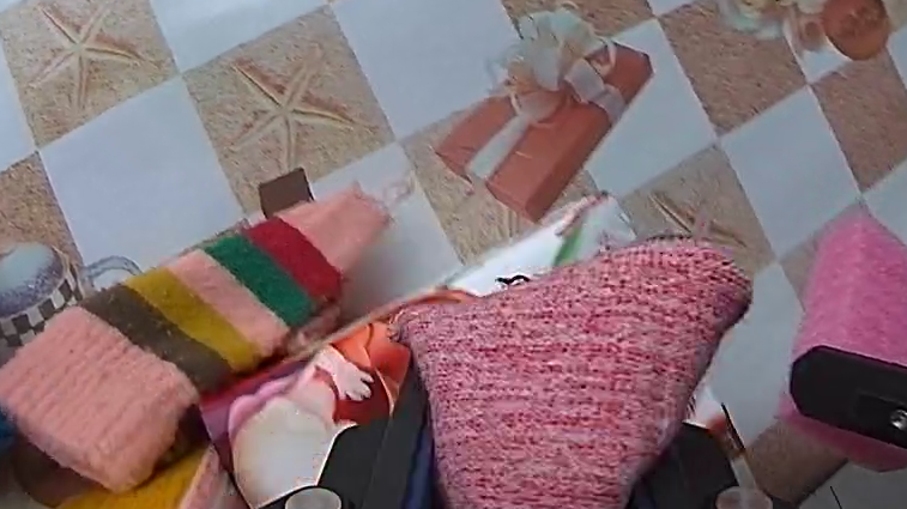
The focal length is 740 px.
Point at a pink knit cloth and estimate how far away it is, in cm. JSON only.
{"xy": [558, 383], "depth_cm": 8.7}
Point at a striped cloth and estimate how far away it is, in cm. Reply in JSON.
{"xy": [100, 389], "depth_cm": 20.0}
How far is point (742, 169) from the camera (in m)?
0.331
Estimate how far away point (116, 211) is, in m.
0.246
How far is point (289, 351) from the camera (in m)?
0.231
